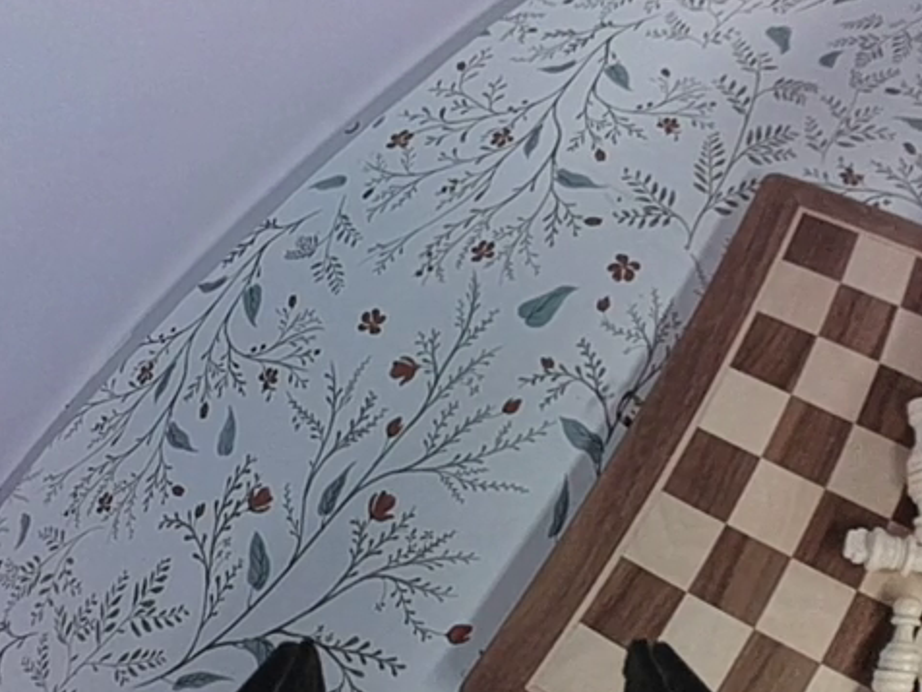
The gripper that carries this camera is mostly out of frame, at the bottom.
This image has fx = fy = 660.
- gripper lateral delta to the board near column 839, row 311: Right 16.1 cm
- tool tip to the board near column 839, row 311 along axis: 17.9 cm
